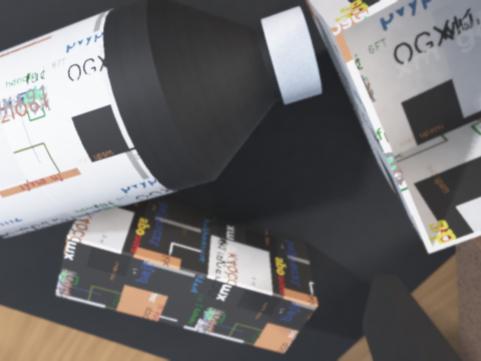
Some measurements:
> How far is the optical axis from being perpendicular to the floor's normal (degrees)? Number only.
57
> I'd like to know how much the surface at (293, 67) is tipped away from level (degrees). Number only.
5
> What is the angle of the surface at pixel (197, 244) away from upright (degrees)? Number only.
0
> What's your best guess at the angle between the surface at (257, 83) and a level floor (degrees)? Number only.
36
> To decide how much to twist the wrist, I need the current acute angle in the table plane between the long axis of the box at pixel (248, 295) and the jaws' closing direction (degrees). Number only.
19
